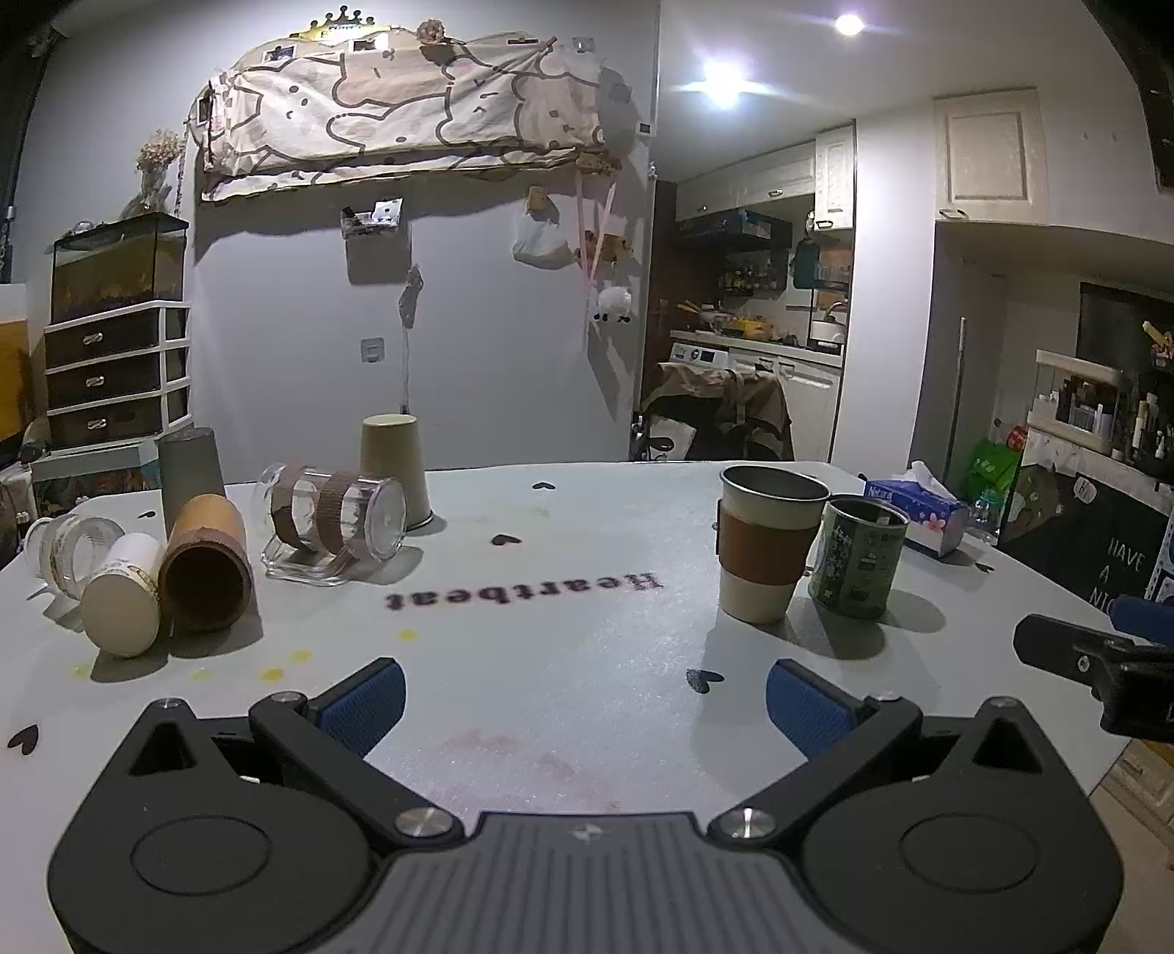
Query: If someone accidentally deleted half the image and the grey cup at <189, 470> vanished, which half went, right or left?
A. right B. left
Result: B
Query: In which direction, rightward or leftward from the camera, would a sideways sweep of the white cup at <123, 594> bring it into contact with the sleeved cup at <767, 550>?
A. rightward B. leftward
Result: A
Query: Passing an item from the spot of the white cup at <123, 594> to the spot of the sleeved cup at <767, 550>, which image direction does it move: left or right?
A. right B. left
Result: A
